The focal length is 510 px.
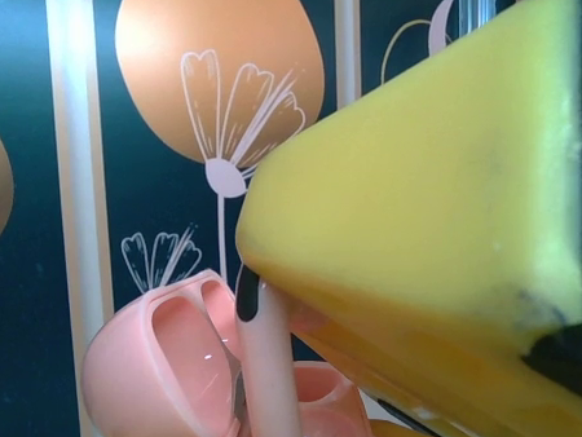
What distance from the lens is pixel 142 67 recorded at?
21.68 inches

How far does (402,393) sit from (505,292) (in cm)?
4.4

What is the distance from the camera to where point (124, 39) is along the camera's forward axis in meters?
0.540

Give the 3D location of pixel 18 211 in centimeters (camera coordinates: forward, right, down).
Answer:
(48.3, -25.7, -0.6)

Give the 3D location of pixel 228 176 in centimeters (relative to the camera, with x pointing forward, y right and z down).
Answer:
(60.5, -7.3, -4.8)

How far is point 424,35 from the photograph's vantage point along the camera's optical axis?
31.11 inches

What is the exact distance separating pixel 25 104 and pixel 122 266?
180 mm

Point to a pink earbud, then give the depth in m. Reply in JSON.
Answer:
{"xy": [268, 378], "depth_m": 0.065}

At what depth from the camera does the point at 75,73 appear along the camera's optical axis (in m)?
0.513

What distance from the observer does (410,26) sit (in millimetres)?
772

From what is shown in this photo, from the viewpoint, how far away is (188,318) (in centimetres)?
7.9

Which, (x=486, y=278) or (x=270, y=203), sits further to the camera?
(x=270, y=203)

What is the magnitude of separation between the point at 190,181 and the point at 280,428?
53.1cm

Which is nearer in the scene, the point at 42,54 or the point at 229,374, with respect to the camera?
the point at 229,374

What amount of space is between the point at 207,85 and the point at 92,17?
13.3 centimetres

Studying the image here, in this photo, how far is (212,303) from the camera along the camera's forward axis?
0.319 ft

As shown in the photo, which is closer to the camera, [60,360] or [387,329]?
[387,329]

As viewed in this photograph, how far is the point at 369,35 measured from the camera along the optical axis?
72.6 cm
